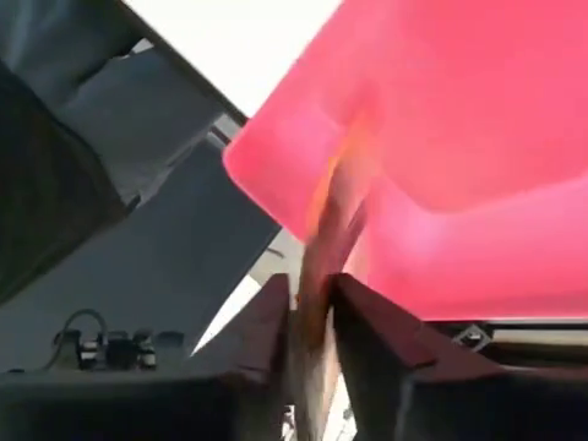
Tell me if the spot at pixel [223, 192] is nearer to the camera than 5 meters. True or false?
True.

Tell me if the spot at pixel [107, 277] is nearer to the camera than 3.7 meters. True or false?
True.

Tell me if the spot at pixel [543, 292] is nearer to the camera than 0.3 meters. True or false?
True.

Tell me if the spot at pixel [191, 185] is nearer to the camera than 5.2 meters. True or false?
True.

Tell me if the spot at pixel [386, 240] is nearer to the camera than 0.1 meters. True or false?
False.

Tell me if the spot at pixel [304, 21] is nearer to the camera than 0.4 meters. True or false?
True.

